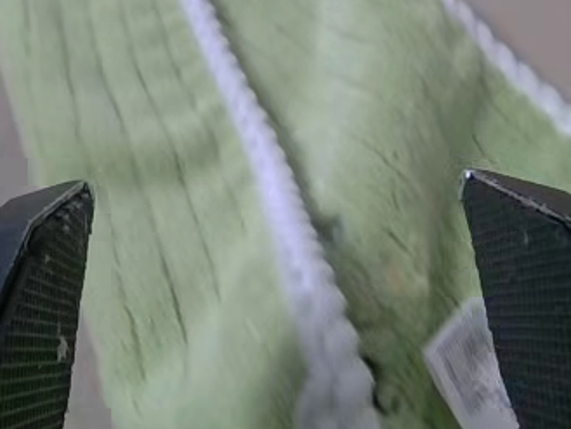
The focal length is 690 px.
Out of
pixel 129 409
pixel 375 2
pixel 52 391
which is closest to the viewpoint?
pixel 52 391

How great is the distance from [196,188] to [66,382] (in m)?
0.100

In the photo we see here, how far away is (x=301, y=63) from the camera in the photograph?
0.201 metres

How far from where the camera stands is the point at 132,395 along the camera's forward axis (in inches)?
5.96

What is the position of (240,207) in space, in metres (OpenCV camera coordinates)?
(-0.012, -0.002, 0.173)

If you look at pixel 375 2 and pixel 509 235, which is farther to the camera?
pixel 375 2

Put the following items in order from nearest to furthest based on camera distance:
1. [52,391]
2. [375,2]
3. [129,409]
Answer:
1. [52,391]
2. [129,409]
3. [375,2]

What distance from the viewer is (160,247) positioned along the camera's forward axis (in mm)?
175

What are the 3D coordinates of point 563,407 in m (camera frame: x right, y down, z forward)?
(0.030, 0.021, 0.080)

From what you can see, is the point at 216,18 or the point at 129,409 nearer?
the point at 129,409

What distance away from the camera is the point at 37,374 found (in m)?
0.073

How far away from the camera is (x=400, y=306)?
14.4cm

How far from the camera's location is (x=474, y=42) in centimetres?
18.9

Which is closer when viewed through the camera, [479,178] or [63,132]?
[479,178]

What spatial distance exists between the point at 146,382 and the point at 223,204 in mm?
49

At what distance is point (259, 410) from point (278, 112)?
9.2 cm

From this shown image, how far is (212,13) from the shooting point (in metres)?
0.218

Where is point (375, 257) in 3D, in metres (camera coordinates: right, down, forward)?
(0.019, 0.009, 0.153)

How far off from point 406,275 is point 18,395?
0.323 ft

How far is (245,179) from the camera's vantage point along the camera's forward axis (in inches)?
7.06

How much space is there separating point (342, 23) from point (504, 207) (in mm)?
121

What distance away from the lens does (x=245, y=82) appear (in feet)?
0.653
